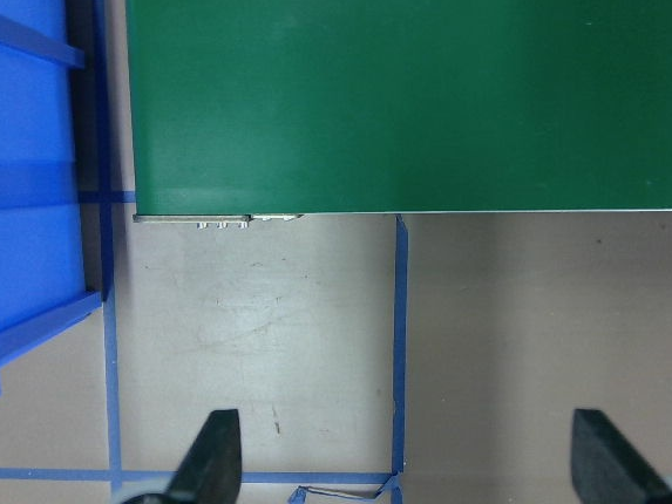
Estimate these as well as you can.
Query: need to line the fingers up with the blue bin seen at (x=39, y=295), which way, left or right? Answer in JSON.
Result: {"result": "left"}
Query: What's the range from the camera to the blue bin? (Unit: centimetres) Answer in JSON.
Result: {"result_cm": 37.8}
